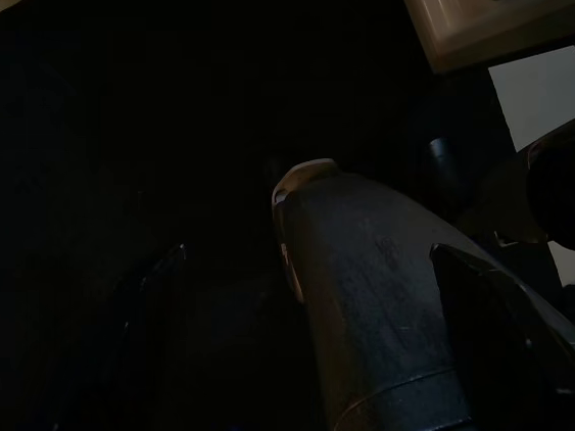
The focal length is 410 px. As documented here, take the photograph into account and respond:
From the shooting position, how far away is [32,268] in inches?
23.39

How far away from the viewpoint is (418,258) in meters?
0.134

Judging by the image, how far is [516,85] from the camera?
0.621 metres

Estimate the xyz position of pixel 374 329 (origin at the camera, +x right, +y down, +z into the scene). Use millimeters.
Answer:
(24, 32, 117)

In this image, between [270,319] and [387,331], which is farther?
[270,319]

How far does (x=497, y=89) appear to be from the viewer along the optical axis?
0.618 metres

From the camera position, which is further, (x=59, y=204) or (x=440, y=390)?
(x=59, y=204)

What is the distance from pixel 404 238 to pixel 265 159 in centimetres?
46.6

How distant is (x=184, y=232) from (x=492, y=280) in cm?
55.4

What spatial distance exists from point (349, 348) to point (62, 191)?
0.576 metres

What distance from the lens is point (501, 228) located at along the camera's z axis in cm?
40.5

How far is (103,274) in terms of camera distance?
1.997 ft

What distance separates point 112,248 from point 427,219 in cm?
53.8

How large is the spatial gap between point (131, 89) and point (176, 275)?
1.739ft

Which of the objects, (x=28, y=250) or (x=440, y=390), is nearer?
(x=440, y=390)

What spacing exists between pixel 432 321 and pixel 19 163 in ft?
2.038

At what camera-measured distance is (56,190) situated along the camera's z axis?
0.575m

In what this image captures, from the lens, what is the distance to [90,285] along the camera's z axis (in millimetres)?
610

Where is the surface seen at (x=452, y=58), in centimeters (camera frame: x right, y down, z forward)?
(20.3, -19.3, 50.6)

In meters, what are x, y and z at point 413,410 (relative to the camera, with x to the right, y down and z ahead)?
(0.030, 0.046, 0.098)

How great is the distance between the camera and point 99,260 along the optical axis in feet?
1.982
